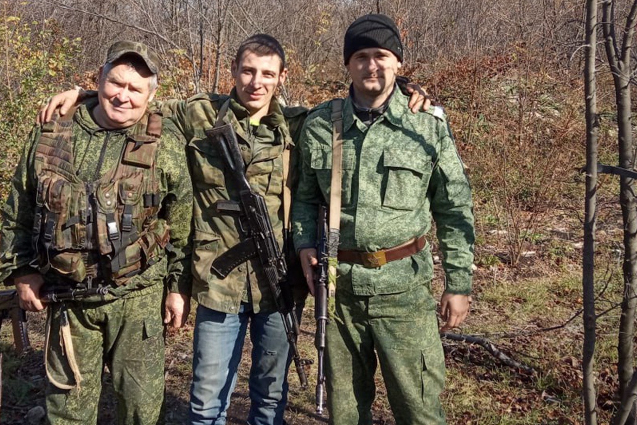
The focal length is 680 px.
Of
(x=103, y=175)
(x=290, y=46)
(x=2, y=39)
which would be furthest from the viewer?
(x=290, y=46)

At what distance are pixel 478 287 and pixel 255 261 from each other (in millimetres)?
3703

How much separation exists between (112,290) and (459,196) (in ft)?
4.88

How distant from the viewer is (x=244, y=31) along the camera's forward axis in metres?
8.69

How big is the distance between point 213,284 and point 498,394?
217 cm

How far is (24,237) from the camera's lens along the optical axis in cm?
278

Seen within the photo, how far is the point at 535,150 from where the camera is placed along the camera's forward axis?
8.25 meters

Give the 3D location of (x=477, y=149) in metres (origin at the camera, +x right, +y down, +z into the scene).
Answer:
(2.00, -0.81, 8.78)

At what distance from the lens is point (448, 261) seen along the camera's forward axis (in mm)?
2867

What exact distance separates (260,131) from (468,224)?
3.13ft

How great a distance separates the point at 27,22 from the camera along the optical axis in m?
10.6

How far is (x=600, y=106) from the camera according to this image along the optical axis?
9664 millimetres

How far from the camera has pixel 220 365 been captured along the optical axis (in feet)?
9.54

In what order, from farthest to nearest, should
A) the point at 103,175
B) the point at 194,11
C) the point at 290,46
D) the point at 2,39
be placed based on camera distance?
the point at 290,46 > the point at 194,11 > the point at 2,39 > the point at 103,175

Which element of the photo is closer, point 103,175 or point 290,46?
point 103,175

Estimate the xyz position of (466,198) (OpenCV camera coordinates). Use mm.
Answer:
(608, -57, 2860)

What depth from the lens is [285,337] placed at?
9.77 ft

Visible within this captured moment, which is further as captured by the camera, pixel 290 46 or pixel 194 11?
pixel 290 46

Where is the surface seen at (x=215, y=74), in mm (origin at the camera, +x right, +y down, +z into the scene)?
(-1125, -1499, 7289)

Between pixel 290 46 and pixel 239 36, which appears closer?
pixel 239 36

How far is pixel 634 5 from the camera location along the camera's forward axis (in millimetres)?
2569

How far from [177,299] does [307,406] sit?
1497mm

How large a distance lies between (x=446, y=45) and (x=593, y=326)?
10194mm
